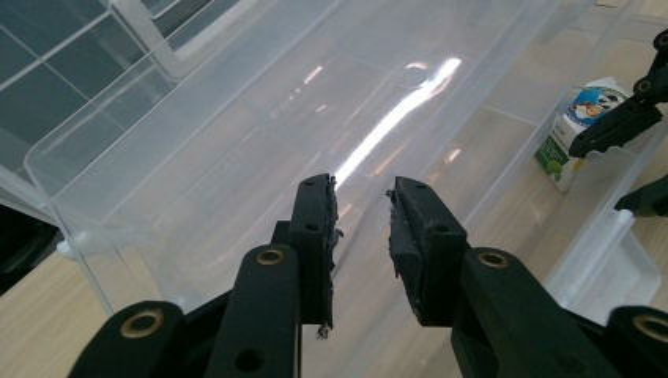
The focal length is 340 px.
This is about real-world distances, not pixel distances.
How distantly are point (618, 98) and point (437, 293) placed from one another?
23.9cm

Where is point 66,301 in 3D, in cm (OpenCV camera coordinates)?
(-28.7, 12.1, 36.4)

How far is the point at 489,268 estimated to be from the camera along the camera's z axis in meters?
0.069

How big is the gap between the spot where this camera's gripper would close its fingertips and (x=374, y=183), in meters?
0.176

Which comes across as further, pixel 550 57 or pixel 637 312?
pixel 550 57

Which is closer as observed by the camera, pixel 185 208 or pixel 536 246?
pixel 536 246

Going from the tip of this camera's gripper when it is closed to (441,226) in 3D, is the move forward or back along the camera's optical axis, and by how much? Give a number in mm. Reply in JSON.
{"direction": "back", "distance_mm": 34}

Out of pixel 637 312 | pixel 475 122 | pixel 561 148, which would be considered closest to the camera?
pixel 637 312

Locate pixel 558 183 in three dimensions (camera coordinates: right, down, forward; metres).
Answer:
(0.179, -0.005, 0.271)

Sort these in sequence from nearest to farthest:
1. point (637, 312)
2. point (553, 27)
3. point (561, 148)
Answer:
point (637, 312)
point (561, 148)
point (553, 27)

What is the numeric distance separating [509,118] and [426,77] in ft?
0.284

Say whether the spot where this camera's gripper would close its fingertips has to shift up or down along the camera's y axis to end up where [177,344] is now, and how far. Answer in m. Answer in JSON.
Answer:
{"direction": "down", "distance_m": 0.019}

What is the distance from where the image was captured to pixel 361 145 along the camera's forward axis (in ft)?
1.008

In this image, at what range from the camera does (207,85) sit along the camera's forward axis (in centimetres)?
34.3

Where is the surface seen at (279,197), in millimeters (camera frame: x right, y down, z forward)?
(-47, 7, 297)

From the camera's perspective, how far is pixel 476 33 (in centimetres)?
35.3

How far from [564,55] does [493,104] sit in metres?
0.090

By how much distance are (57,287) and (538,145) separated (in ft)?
1.670

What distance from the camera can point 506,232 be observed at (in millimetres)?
269

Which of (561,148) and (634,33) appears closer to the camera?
(561,148)

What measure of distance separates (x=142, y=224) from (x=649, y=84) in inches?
14.12

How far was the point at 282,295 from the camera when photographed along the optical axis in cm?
6.1

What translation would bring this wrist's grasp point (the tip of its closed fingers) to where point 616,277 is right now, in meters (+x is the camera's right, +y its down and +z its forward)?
(0.137, 0.039, 0.062)

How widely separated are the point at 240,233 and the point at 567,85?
0.327m

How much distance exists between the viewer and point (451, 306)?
8.1cm

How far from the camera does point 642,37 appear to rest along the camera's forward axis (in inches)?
12.95

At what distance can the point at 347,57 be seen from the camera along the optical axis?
359 mm
